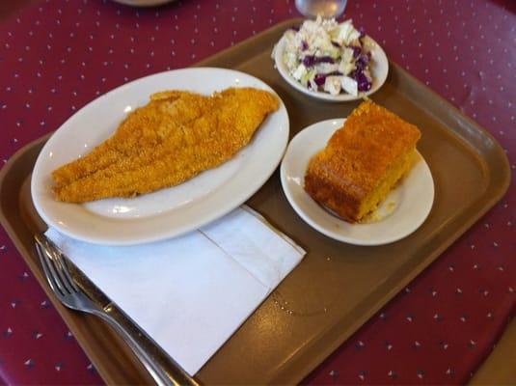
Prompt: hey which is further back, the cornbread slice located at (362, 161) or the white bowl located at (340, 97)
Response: The more distant is the white bowl.

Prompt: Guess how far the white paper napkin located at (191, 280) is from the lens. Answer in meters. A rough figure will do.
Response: 0.51 meters, roughly.

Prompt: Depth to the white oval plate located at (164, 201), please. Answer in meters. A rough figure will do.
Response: Looks like 0.55 meters.

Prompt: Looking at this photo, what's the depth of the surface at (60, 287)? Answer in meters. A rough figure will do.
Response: The depth is 0.50 meters.

